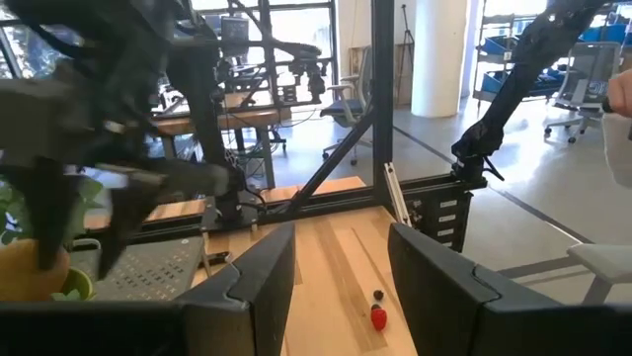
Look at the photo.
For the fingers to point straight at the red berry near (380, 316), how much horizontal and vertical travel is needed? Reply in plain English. To aim the arm at the red berry near (380, 316), jog it 77 mm to the right and 279 mm down.
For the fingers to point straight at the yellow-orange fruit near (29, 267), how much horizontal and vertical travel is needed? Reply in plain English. To aim the arm at the yellow-orange fruit near (29, 267), jog it 232 mm to the left and 90 mm down.
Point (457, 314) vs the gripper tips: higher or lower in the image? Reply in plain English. In the image, point (457, 314) appears lower than the gripper tips.
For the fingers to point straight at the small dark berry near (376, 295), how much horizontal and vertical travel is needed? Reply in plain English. To aim the arm at the small dark berry near (376, 295), jog it 81 mm to the right and 283 mm down.
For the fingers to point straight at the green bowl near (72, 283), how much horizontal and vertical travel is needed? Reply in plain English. To aim the arm at the green bowl near (72, 283), jog it 221 mm to the left and 119 mm down.
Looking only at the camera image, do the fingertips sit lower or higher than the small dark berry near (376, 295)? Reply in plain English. In the camera image, the fingertips appear higher than the small dark berry near (376, 295).
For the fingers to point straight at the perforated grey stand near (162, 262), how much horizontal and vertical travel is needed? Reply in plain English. To aim the arm at the perforated grey stand near (162, 262), jog it 208 mm to the left and 179 mm down.
